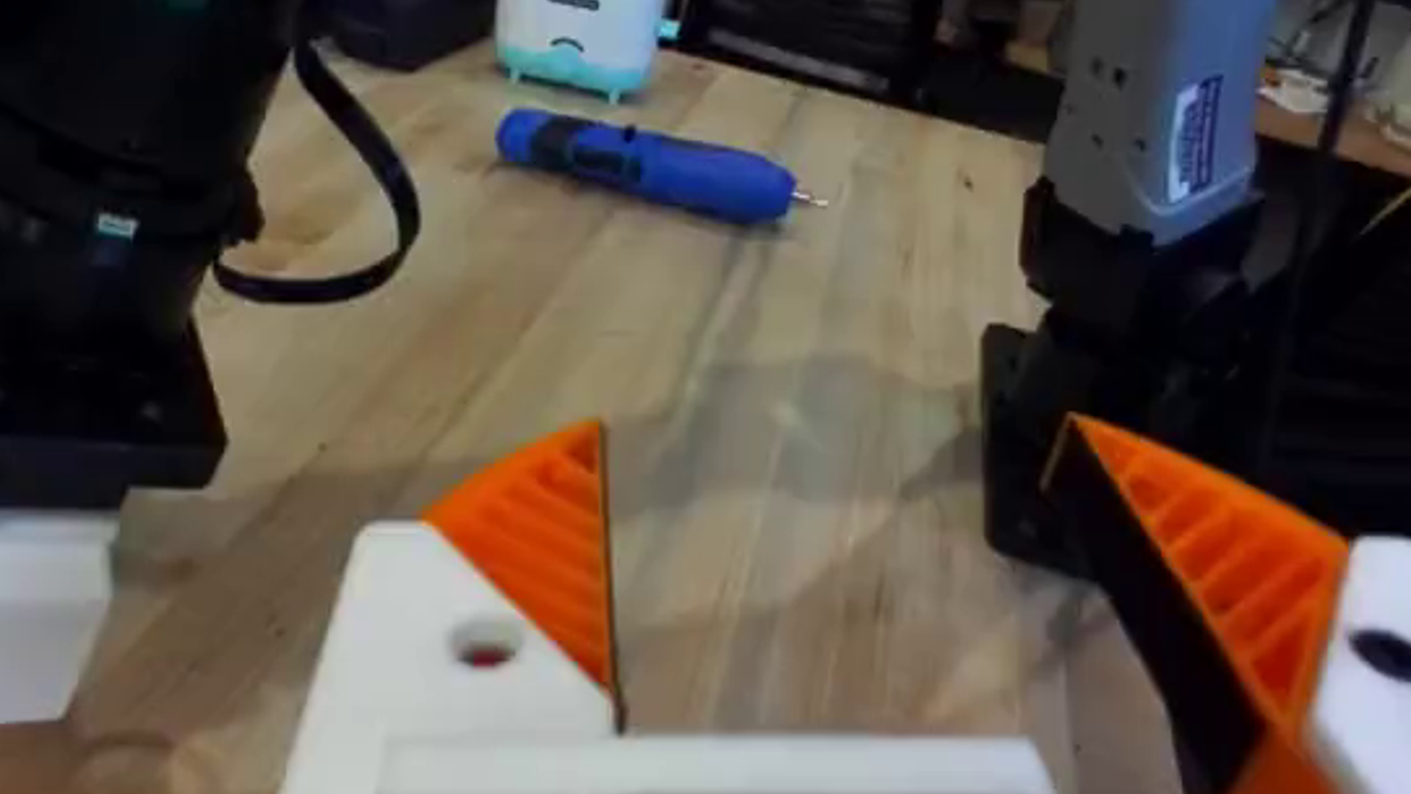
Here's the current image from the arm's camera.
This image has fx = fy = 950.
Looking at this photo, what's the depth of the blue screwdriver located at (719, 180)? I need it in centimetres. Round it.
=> approx. 62 centimetres
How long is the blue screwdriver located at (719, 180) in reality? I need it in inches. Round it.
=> approx. 9 inches
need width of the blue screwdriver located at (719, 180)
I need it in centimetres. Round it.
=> approx. 4 centimetres
